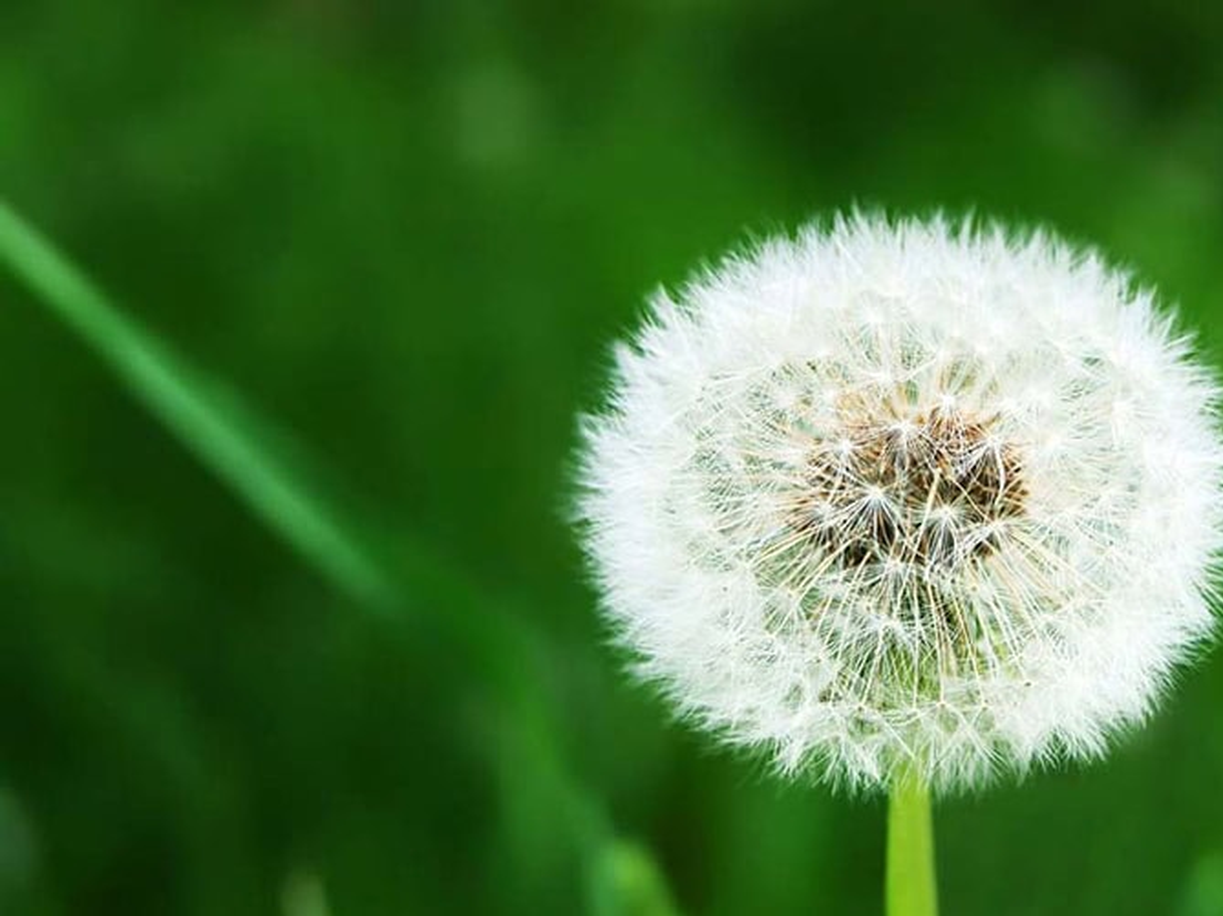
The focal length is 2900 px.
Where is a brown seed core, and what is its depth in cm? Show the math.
Pixel: (911, 492)
Edge pixels: (796, 507), (1020, 479)
Size in pixels = √((1020 - 796)² + (507 - 479)²) = 226 px
Real size ≈ 1.5 cm
Depth = focal length · real size / size in pixels = 2900 · 1.5 / 226 = 19.2 cm
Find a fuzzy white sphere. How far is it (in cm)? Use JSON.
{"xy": [909, 501], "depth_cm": 19.5}
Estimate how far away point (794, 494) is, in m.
0.197
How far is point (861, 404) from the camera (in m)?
0.202
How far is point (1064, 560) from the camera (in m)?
0.192
